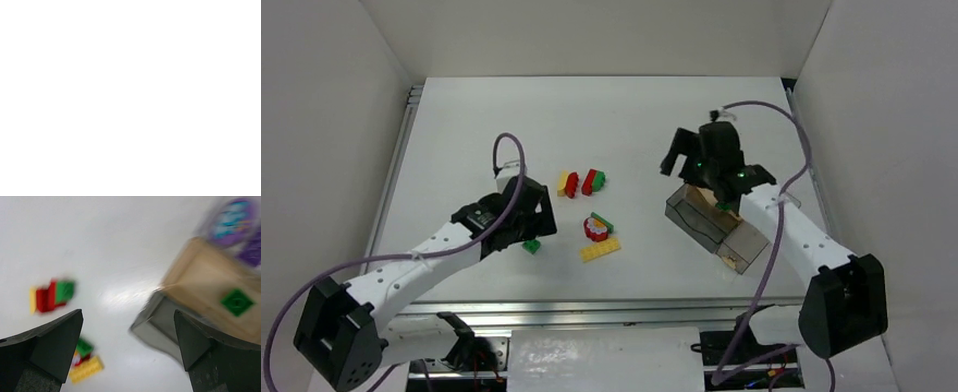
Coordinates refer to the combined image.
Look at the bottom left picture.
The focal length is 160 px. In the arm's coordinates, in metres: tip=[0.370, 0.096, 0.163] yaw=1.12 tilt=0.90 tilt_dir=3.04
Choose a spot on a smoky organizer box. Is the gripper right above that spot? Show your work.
Smoky organizer box: at (163, 326)
Spot straight below the gripper: (164, 300)
Offset right in the image ≈ -0.001 m
Offset up in the image ≈ -0.047 m
Image right, in the arm's axes = (cos(yaw), sin(yaw)) = (cos(1.12), sin(1.12)) = (0.436, 0.900)
Image up, in the arm's axes = (-sin(yaw), cos(yaw)) = (-0.900, 0.436)
Move = offset right × image right + offset up × image up = -0.001 × (0.436, 0.900) + (-0.047) × (-0.900, 0.436) = (0.042, -0.021) m
New position = tip + move = (0.370, 0.096) + (0.042, -0.021) = (0.412, 0.075) m
Distance to move = √(0.042² + (-0.021)²) = 0.047 m
Lined up (within 0.02 m)? 0.047 ≥ 0.02, so no
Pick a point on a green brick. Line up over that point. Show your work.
Green brick: at (236, 302)
Spot straight below the gripper: (164, 300)
Offset right in the image ≈ 0.109 m
Offset up in the image ≈ 0.002 m
Image right, in the arm's axes = (cos(yaw), sin(yaw)) = (cos(1.12), sin(1.12)) = (0.436, 0.900)
Image up, in the arm's axes = (-sin(yaw), cos(yaw)) = (-0.900, 0.436)
Move = offset right × image right + offset up × image up = 0.109 × (0.436, 0.900) + 0.002 × (-0.900, 0.436) = (0.046, 0.099) m
New position = tip + move = (0.370, 0.096) + (0.046, 0.099) = (0.416, 0.195) m
Distance to move = √(0.046² + 0.099²) = 0.109 m
Lined up already (within 0.02 m)? 0.109 ≥ 0.02, so no
